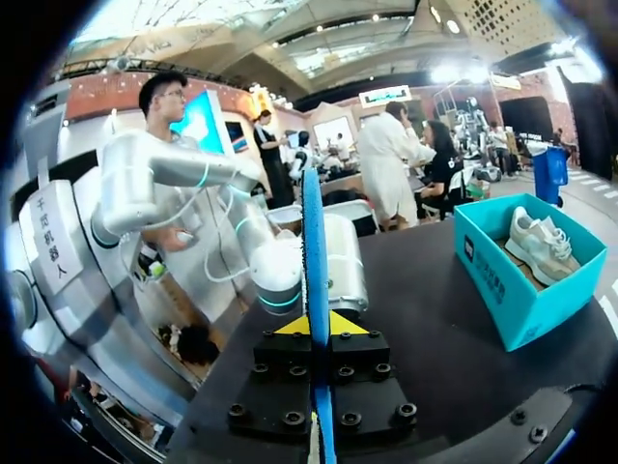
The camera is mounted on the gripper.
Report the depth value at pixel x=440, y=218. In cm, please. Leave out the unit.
154.6
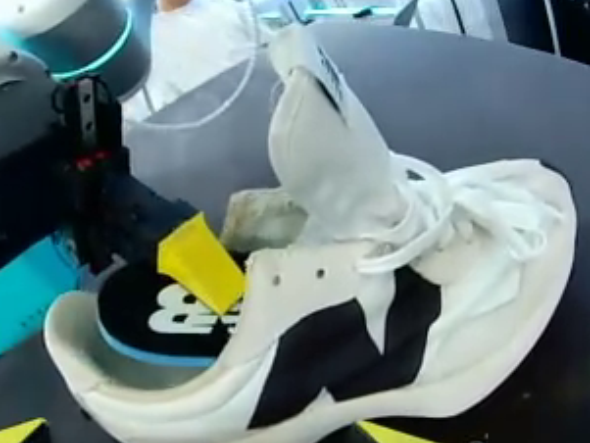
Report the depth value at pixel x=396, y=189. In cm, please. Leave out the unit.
15.0
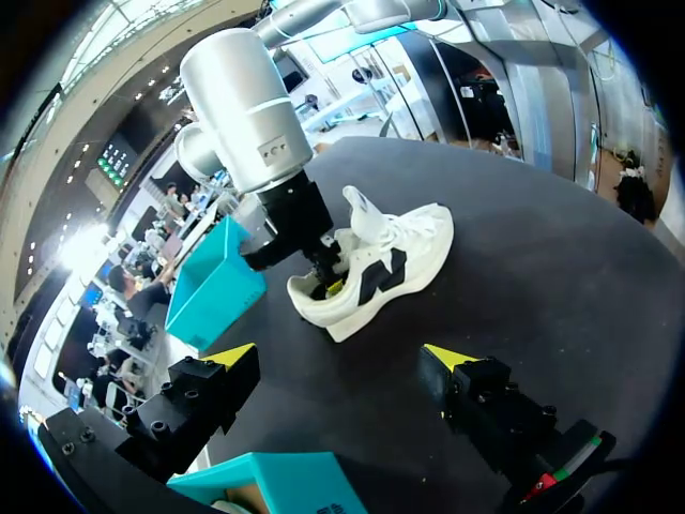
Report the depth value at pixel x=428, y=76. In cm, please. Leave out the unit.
135.0
